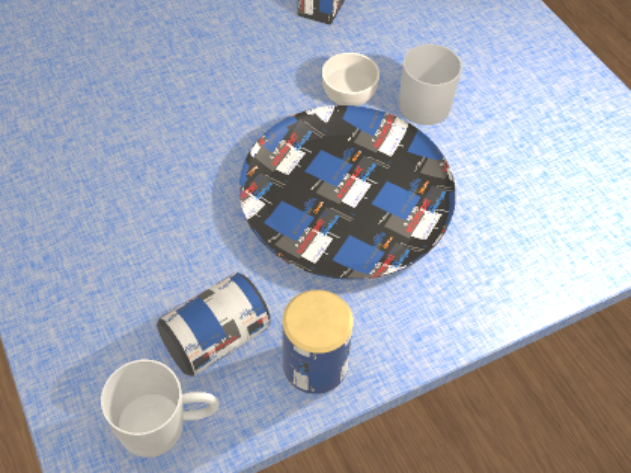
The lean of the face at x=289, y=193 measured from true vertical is 90 deg.
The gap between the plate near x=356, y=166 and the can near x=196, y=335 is 6.0 cm.
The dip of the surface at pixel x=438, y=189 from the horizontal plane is 26 deg.
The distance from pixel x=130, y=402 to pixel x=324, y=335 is 23.7 cm.
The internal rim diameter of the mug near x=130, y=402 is 7.7 cm.
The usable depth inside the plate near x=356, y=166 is 2.3 cm.
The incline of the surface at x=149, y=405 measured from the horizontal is 0 deg.
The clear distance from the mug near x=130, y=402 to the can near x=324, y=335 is 8.5 cm.
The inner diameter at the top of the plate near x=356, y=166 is 27.5 cm.
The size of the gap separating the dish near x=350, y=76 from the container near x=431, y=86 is 3.2 cm.
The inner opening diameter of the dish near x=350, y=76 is 7.5 cm.
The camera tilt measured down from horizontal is 56 deg.
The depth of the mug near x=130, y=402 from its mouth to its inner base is 7.2 cm.
